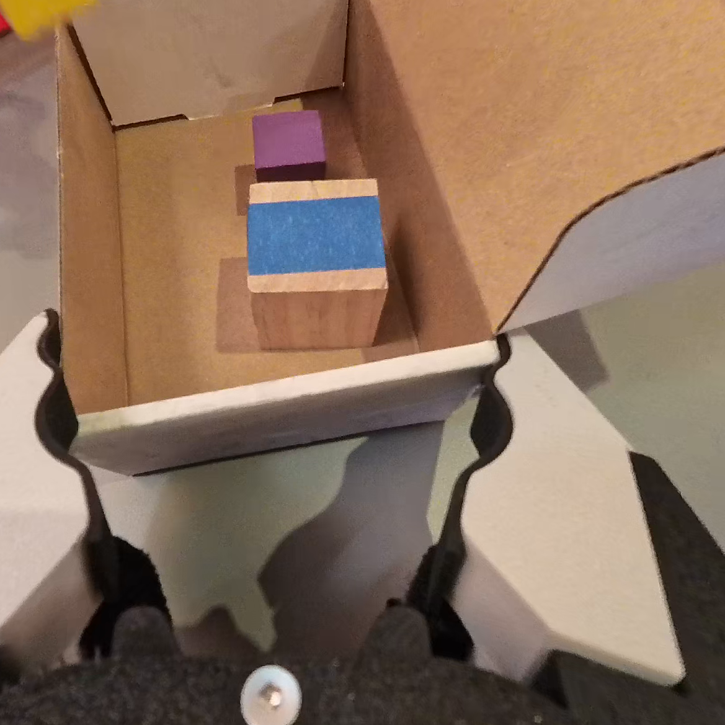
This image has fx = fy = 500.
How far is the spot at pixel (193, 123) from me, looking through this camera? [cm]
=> The range from the camera to the spot at pixel (193, 123) is 20.3 centimetres.
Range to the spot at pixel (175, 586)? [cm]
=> The range from the camera to the spot at pixel (175, 586) is 14.0 centimetres.
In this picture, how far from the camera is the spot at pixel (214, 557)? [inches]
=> The z-distance from the camera to the spot at pixel (214, 557) is 5.7 inches.
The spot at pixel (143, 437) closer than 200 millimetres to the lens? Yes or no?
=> Yes
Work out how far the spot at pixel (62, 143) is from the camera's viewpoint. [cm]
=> From the lens, the spot at pixel (62, 143) is about 13.3 centimetres away.
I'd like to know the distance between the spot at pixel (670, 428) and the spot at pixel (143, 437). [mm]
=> Measured in 3D, the distance from the spot at pixel (670, 428) to the spot at pixel (143, 437) is 162 millimetres.
